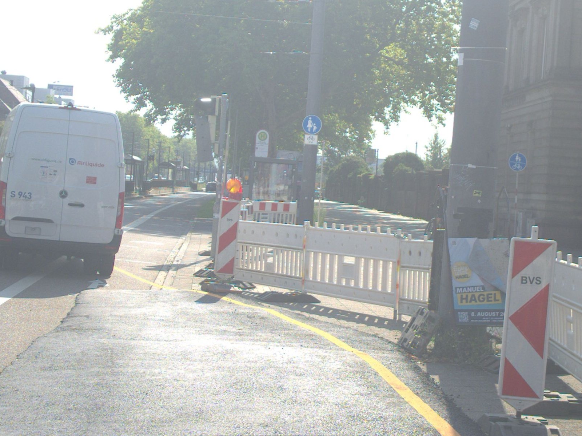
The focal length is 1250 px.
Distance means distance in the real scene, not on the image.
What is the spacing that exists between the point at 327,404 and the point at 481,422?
1097 mm

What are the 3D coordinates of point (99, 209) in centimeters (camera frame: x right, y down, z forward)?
(-287, -13, 1862)

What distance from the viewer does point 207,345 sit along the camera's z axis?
11885 millimetres

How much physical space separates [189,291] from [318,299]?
2322mm

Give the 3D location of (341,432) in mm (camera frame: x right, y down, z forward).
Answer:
(320, 1349, 7880)

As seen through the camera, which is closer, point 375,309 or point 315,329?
point 315,329

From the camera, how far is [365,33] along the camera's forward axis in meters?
60.4

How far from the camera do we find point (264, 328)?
44.0 feet

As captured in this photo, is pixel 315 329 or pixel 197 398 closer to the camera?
pixel 197 398

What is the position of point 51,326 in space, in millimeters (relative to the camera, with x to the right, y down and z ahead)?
(-2628, 1185, 13642)

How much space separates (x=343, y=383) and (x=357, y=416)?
3.87 feet

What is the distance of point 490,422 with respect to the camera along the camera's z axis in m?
8.78

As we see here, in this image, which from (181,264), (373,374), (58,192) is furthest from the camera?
(181,264)

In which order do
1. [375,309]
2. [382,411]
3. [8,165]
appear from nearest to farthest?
[382,411], [375,309], [8,165]

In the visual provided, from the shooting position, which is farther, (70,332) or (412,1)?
(412,1)

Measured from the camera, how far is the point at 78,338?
12.6 m

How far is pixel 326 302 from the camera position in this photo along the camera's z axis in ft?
56.1

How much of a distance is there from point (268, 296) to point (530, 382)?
1038cm

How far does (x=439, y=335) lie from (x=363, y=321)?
12.3 feet

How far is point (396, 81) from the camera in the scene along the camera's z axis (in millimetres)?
63186

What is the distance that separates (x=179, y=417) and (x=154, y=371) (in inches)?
68.3

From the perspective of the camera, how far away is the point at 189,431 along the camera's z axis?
25.4ft

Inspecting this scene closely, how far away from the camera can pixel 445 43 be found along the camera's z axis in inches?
2291
